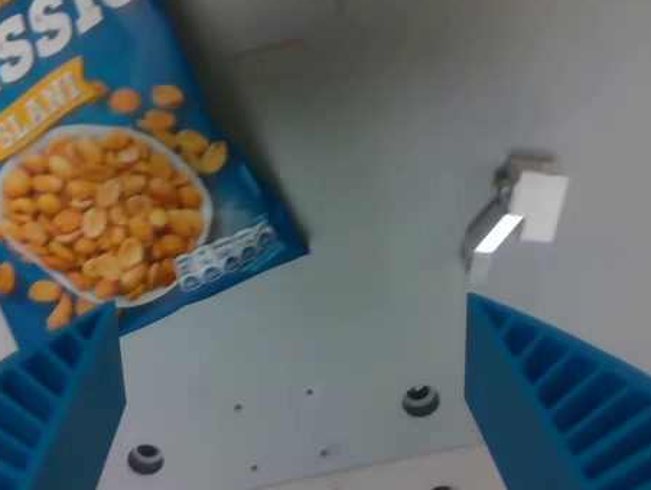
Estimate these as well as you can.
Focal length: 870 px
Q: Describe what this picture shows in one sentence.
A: A blue snack bag with peanuts pictured on it lies on a pale grey surface near a small white and metallic object, with two blue gripper fingers at the lower edges.
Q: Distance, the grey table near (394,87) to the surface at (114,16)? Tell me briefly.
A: Looks like 0.123 metres.
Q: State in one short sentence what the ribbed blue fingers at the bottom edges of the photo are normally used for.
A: They are used for gripping and picking up objects.
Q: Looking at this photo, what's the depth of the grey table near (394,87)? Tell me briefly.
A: About 0.377 metres from the camera.
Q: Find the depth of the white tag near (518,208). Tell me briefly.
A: Around 0.380 metres.
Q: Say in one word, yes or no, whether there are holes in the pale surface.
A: Yes
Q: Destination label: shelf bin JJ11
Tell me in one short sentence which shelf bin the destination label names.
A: The label names shelf bin JJ11.
